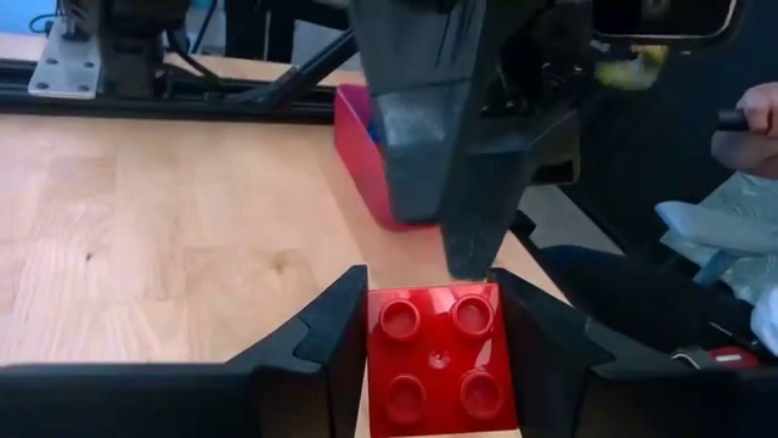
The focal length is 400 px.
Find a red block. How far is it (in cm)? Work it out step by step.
Pixel: (439, 366)
Edge pixels: (369, 364), (507, 356)
Size in the image = √((507 − 369)² + (364 − 356)²) = 138 px
Actual size ≈ 3.1 cm
Depth = focal length × actual size / size in the image = 400 × 3.1 / 138 = 9.0 cm
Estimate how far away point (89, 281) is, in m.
0.264
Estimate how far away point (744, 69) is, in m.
1.515
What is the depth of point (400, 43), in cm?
11.1
